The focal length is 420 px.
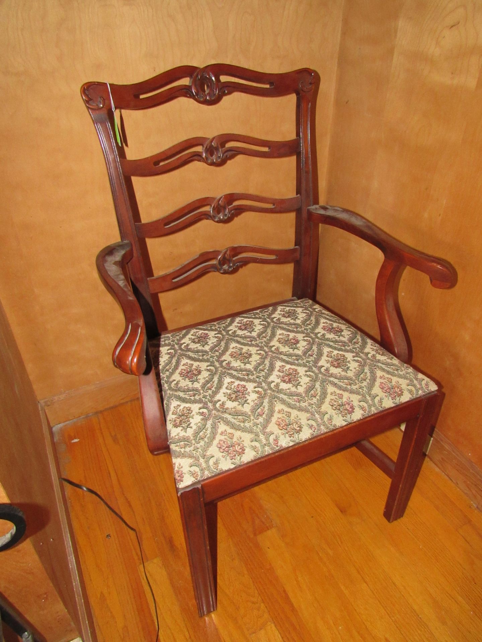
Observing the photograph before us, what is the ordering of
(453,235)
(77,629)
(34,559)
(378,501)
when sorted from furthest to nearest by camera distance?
(378,501) > (453,235) > (77,629) > (34,559)

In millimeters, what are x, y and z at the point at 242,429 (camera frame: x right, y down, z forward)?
(2, 213, 828)

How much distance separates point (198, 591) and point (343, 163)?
1215 millimetres

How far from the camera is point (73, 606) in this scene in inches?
35.5

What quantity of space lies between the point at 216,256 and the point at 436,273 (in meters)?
0.55

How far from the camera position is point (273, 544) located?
3.70 ft

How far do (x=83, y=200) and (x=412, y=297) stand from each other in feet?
3.17

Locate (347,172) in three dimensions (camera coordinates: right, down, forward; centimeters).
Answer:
(33, -46, 130)

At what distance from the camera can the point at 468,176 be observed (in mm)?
962

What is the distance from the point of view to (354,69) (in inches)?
46.0

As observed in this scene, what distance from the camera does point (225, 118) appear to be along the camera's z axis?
3.88 ft

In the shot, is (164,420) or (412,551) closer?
(164,420)

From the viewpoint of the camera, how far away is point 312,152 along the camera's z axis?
1118 millimetres

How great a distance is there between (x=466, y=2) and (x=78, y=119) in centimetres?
91

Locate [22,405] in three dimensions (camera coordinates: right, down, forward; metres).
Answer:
(-0.55, 0.21, 1.05)

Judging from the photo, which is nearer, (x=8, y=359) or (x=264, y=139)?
(x=8, y=359)

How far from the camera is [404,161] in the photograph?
1.10 metres

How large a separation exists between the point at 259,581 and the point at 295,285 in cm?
79

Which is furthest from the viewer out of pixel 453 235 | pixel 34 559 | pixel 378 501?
pixel 378 501

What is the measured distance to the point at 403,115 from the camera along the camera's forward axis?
107 cm

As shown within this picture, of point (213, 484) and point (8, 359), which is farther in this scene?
point (8, 359)

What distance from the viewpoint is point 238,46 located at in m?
1.11

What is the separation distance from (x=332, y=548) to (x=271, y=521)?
0.18 metres
